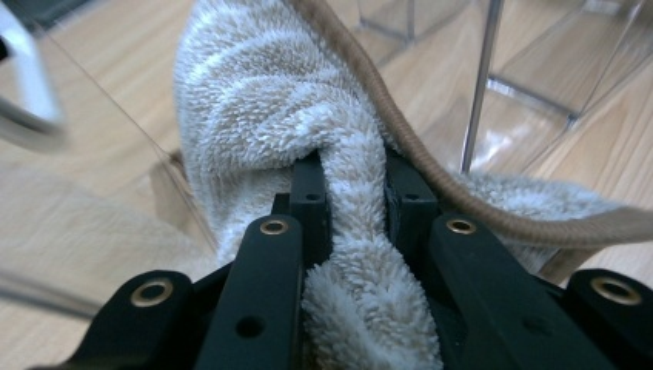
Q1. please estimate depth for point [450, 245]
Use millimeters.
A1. Approximately 70 millimeters

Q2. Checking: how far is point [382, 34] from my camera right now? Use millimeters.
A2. Approximately 220 millimeters

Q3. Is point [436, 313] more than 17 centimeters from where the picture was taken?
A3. No

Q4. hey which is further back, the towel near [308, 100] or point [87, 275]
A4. Point [87, 275]

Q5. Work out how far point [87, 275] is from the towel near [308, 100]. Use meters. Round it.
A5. Approximately 0.15 meters

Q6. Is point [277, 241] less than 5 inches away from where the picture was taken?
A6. Yes

